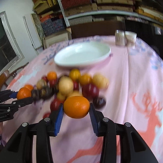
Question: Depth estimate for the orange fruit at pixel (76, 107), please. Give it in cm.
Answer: 10.0 cm

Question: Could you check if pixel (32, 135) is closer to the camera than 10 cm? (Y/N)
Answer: Y

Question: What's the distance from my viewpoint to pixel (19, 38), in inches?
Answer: 34.6 in

